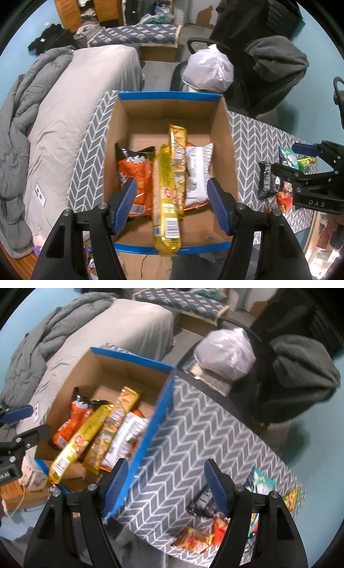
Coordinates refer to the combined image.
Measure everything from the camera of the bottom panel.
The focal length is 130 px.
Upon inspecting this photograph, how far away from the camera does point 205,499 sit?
24.3 centimetres

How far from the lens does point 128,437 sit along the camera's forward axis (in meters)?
0.243

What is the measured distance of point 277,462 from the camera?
0.887ft

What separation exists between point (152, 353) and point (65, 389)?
0.930 metres

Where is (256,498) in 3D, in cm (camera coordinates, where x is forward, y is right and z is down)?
(6.4, 5.9, 4.6)

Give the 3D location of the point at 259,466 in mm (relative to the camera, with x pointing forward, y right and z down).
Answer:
(274, 242, 101)

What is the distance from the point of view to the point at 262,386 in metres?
0.498

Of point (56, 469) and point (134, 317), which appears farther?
point (134, 317)

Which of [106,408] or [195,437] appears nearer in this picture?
[106,408]

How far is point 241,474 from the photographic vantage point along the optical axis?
273 mm

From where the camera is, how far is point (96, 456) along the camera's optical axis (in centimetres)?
25.8

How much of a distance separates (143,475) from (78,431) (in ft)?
0.548

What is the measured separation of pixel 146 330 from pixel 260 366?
2.560 feet

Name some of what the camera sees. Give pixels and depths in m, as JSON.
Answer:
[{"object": "teal packet", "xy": [260, 482], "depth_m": 0.252}, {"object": "red-orange packet", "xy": [193, 540], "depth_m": 0.203}, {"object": "black packet", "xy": [202, 501], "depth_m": 0.242}, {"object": "chevron-cloth table", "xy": [193, 428], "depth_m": 0.300}]

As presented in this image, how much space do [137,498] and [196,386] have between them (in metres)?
0.340

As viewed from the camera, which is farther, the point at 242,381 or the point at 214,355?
the point at 242,381

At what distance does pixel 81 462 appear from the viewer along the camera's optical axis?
0.285 metres

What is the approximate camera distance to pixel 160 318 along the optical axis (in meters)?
0.775
